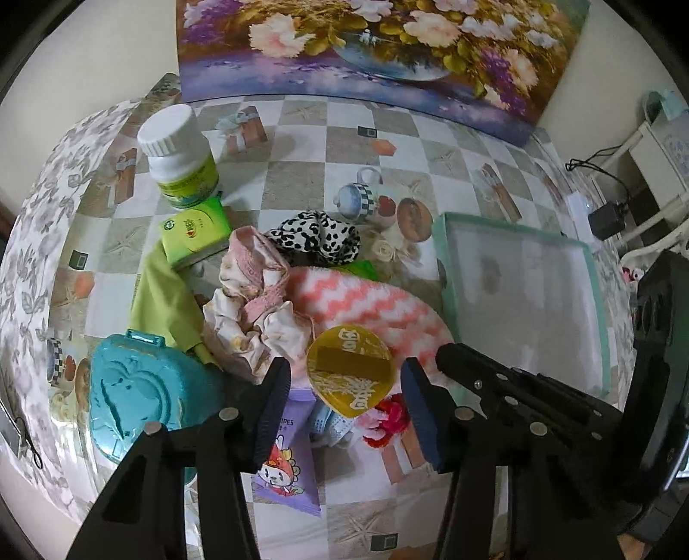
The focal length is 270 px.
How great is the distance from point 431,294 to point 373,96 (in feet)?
0.984

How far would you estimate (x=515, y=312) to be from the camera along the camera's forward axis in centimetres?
24.5

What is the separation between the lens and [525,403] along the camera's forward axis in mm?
96

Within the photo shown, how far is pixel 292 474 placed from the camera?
146 mm

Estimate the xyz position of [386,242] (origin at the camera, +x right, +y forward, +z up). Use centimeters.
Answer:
(4.1, 24.6, 5.1)

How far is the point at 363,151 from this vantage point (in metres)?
0.275

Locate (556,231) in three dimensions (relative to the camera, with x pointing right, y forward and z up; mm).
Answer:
(327, 301, 100)

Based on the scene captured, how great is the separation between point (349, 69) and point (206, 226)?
0.955ft

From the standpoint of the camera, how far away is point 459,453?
0.062 meters

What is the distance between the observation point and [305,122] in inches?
11.00

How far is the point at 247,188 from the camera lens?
0.795 feet

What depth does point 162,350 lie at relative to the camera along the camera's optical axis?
0.116m

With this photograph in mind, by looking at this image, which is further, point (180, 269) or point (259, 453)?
point (180, 269)

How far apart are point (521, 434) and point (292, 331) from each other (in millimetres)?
134

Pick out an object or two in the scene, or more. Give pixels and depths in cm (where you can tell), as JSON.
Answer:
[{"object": "white-capped bottle", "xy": [181, 155], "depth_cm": 15.7}, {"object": "flower painting", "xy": [379, 48]}, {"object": "empty green-rimmed white box", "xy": [526, 302], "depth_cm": 25.1}, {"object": "green cloth", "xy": [164, 297], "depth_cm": 17.5}, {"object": "pink-and-white zigzag towel", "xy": [370, 302], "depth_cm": 18.2}, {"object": "leopard-print scrunchie", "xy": [319, 237], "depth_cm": 19.1}]

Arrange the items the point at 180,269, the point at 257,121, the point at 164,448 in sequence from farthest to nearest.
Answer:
1. the point at 257,121
2. the point at 180,269
3. the point at 164,448

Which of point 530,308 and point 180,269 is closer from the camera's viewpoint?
point 180,269

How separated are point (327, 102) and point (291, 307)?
1.013ft
